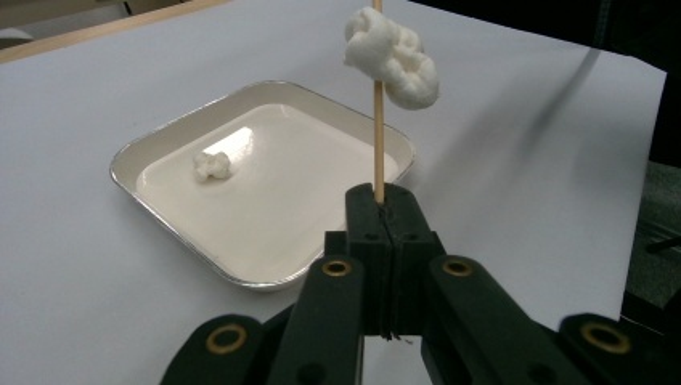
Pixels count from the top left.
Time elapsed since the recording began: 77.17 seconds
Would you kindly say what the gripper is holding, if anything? A thin wooden stick with a white, puffy lump on it
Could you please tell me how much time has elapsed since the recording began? 77.17 seconds
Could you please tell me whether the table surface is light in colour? Yes, it is.
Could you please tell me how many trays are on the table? One
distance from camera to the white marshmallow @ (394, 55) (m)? Depth: 0.097 m.
